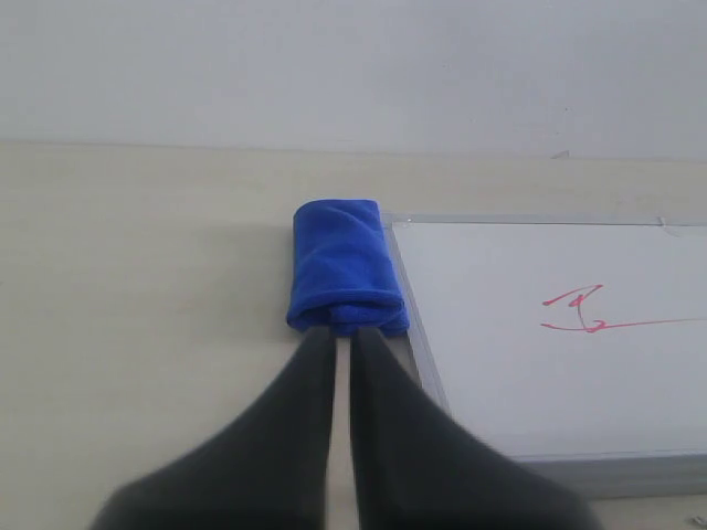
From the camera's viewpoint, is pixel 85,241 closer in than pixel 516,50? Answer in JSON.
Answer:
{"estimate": true}
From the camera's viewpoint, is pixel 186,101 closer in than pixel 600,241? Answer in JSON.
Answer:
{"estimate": false}
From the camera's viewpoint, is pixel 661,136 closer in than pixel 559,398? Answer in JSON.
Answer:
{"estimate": false}
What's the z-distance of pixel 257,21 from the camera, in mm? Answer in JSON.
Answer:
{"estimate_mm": 588}
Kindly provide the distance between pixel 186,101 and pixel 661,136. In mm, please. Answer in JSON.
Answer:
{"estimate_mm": 599}
